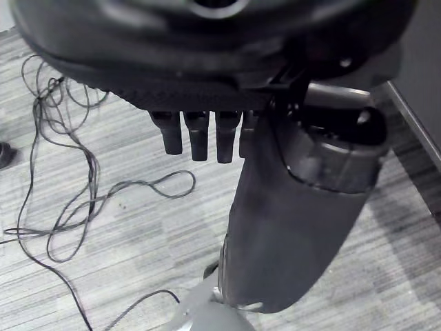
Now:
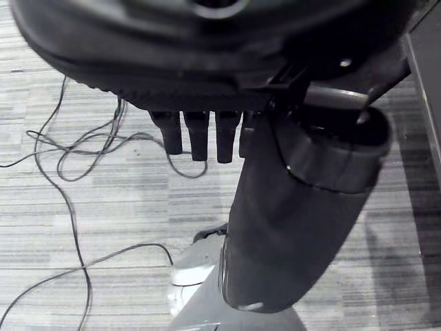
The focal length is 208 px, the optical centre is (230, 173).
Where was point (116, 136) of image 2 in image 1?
[97, 198]
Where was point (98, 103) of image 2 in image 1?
[70, 170]
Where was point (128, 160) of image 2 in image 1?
[116, 216]
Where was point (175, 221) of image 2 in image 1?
[180, 263]
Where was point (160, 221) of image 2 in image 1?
[166, 269]
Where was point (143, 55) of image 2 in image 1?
on the gripper
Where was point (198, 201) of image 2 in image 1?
[198, 235]
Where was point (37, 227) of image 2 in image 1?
[42, 318]
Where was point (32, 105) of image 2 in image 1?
[4, 194]
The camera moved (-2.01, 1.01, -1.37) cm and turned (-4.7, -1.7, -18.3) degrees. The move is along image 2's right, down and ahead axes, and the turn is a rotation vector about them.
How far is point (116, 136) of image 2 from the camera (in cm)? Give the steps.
In image 1: (97, 198)
Lens distortion: small
Without the rotation = (97, 198) rotated by (4.7, 1.7, 18.3) degrees = (107, 140)
Parallax in x = 107 - 116 = -9 px, too small to triangulate
Estimated depth: about 68.2 cm
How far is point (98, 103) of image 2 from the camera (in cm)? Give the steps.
In image 1: (70, 170)
Lens distortion: small
Without the rotation = (70, 170) rotated by (4.7, 1.7, 18.3) degrees = (89, 105)
Parallax in x = 89 - 98 = -9 px, too small to triangulate
Estimated depth: about 70.4 cm
